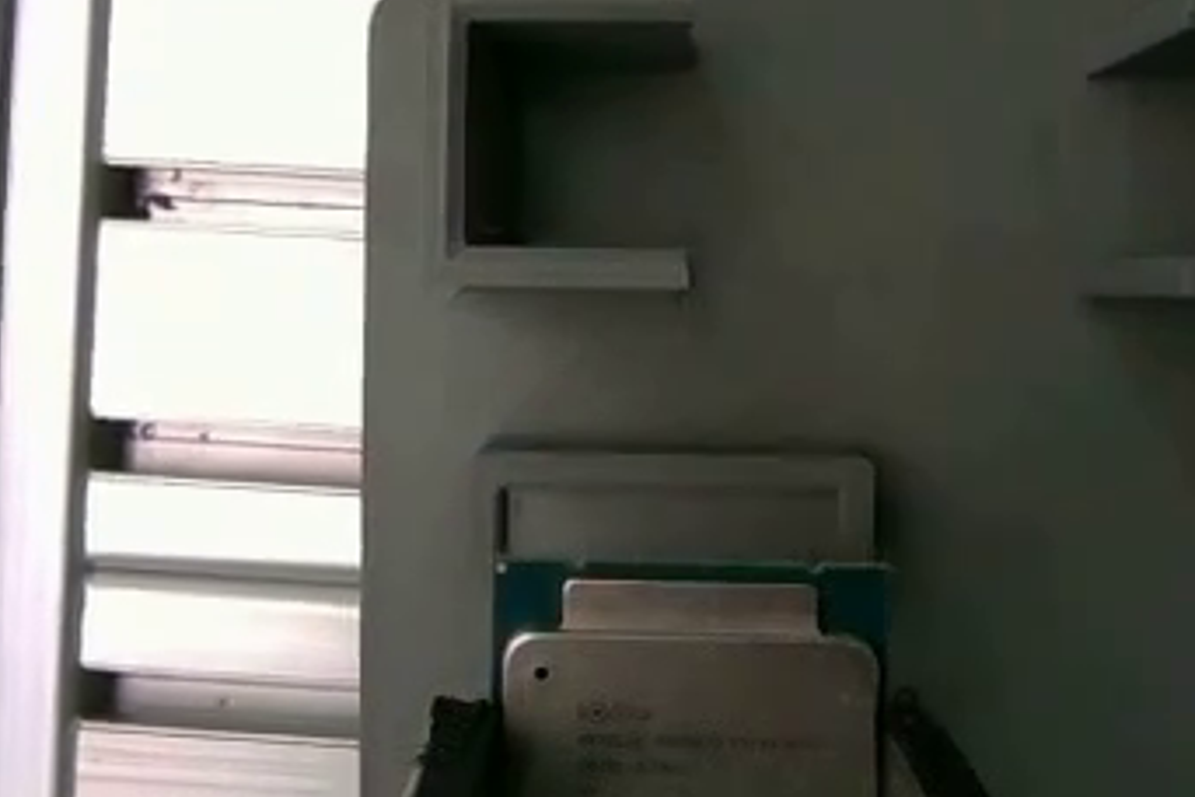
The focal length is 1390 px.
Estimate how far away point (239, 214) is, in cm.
21.8
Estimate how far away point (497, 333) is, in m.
0.209
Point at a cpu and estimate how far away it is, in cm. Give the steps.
Pixel: (697, 795)
Edge pixels: (509, 783), (876, 786)
Size in pixels = sqrt((876 - 509)^2 + (786 - 783)^2) = 367 px
Physical size ≈ 4.1 cm
Depth = focal length * physical size / size in pixels = 1390 * 4.1 / 367 = 15.5 cm
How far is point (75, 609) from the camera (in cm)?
21.9
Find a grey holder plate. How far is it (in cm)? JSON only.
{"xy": [1070, 445], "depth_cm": 20.7}
